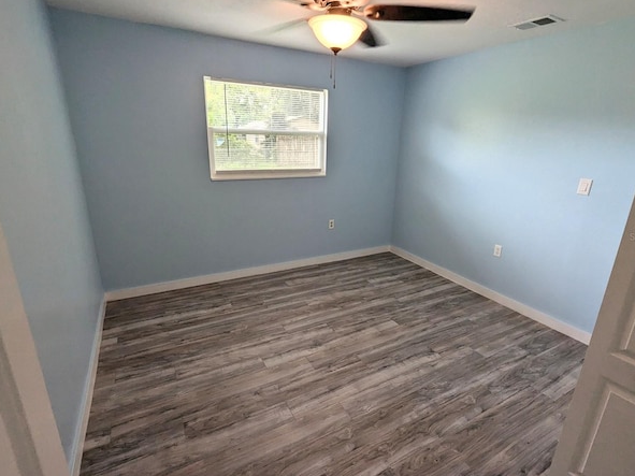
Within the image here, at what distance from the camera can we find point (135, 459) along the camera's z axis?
5.31 feet

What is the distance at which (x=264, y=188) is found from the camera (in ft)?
11.4

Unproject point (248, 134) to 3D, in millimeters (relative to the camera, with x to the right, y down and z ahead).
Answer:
(-683, -1033, 3276)

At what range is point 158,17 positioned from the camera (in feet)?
8.11

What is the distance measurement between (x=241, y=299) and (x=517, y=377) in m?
2.34

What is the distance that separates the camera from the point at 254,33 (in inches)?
109

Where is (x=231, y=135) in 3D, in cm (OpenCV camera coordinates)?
(-83, -100, 320)

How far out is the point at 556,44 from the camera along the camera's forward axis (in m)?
2.47

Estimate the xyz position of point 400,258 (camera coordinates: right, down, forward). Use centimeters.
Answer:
(111, 27, 431)

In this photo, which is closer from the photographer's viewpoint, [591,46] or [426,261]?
[591,46]

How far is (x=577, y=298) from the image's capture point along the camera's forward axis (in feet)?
8.47

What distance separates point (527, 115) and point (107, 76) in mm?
3472

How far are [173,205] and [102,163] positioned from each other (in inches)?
25.1

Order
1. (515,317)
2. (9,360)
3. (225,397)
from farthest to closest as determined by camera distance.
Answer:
(515,317) → (225,397) → (9,360)

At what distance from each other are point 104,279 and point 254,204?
1538mm

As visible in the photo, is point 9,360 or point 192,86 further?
point 192,86

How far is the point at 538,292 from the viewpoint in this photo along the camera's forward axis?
285cm

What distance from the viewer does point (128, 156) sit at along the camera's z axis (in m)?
2.84

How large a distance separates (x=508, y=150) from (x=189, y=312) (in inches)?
127

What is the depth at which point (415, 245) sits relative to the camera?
13.6 ft

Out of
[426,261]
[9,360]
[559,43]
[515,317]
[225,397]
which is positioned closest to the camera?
[9,360]

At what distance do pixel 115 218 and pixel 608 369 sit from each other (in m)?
3.42

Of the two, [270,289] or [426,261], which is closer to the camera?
[270,289]
